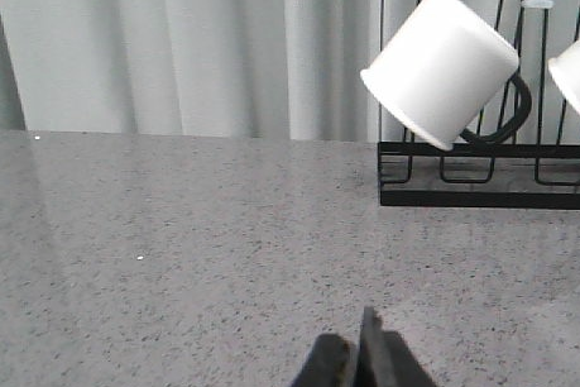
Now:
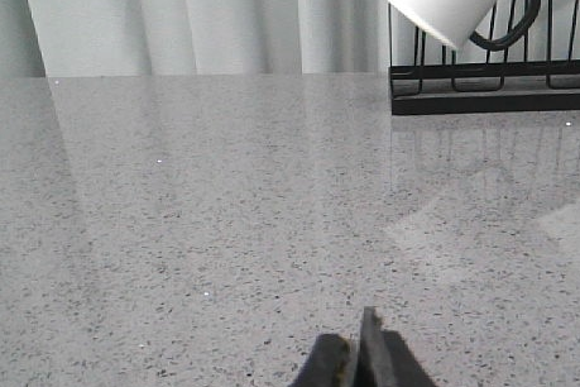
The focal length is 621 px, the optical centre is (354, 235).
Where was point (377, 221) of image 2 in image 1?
hidden
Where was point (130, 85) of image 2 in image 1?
[114, 141]
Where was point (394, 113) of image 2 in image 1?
[382, 202]
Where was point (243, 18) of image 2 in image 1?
[232, 83]
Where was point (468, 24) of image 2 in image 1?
[457, 128]
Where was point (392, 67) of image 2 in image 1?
[381, 143]
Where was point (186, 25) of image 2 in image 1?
[173, 88]
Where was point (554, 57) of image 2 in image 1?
[542, 141]
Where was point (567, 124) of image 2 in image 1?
[554, 227]
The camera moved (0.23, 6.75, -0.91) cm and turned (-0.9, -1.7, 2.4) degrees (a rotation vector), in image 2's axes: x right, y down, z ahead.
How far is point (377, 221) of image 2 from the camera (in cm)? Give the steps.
Same point in image 1: hidden, so can't triangulate
Estimated depth: about 34.8 cm
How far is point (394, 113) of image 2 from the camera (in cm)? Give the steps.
Same point in image 1: (382, 202)
Lens distortion: small
Corrected for the turn = (382, 202) rotated by (0.9, 1.7, -2.4) degrees = (399, 191)
Parallax in y = 191 - 113 = 78 px
Pixels from centre = 191 - 235 = -44 px
Depth = (focal length * move down - pixels from centre * move ahead) / parallax = (621 * 6.75 - (-44) * (-0.91)) / 78 = (4191.75 - 40.04) / 78 = 4151.71 / 78 = 53.2 cm
